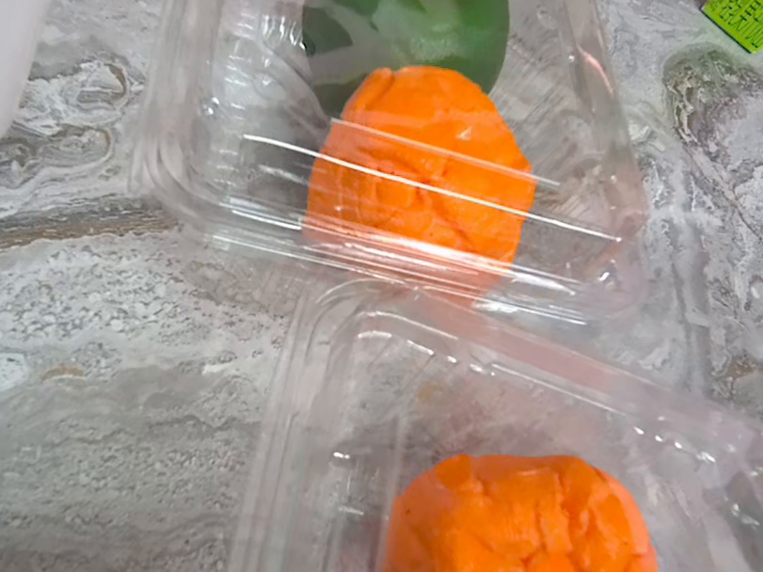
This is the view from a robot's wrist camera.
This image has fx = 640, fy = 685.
Is the orange fruit seen at (422,171) wider than 1.3 in across? True or false?
Answer: true
On the screen, to get to the bright orange seen at (523,555), which vertical direction does the orange fruit seen at (422,171) need to take?
Answer: down
Which way, right or left, should the bright orange seen at (523,555) be shifted to be centred horizontally in the image?
Answer: left
